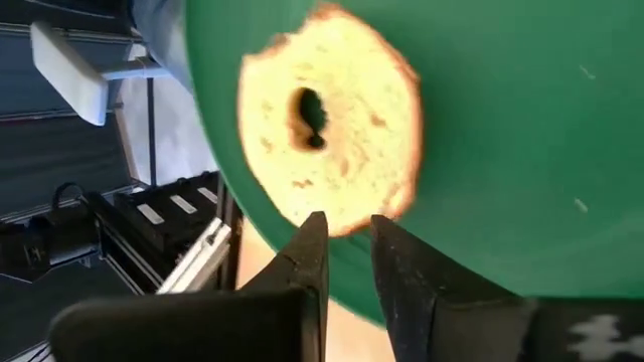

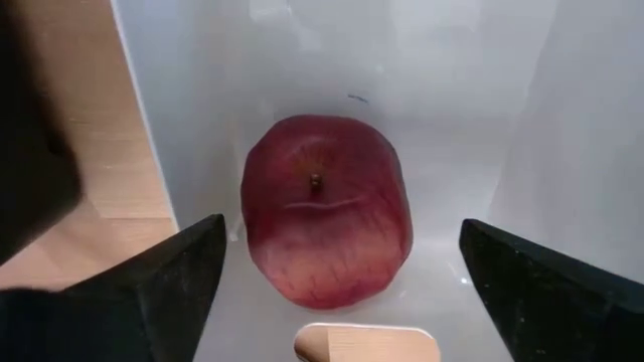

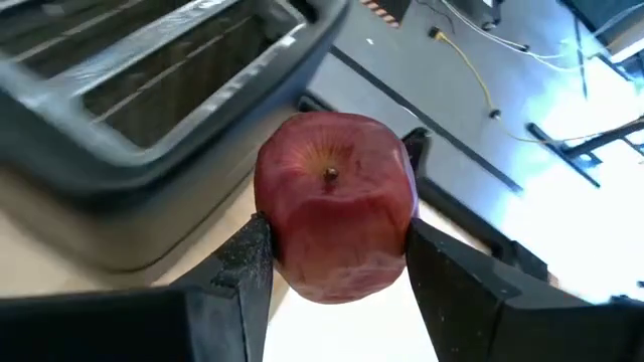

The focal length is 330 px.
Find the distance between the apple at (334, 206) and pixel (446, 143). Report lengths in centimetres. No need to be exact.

The 3D distance between the apple at (334, 206) and pixel (446, 143) comes to 191 cm.

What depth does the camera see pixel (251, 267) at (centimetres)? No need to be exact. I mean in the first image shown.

The distance between the lens and pixel (251, 267) is 26 cm.

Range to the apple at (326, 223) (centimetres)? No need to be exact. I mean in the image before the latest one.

The depth of the apple at (326, 223) is 10 cm.

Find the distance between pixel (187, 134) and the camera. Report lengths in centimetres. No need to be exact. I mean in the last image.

The distance between the lens and pixel (187, 134) is 13 cm.

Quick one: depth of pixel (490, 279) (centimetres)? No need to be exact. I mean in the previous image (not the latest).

The distance from the camera to pixel (490, 279) is 9 cm.

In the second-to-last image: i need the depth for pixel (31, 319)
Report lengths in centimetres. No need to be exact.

From where the picture was taken, pixel (31, 319) is about 4 cm away.

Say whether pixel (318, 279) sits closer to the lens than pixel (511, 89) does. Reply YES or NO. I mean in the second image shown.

YES

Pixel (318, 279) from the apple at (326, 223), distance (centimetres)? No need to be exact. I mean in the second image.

The direct distance between pixel (318, 279) and the apple at (326, 223) works out to 2 cm.

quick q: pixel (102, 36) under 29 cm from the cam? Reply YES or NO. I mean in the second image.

YES

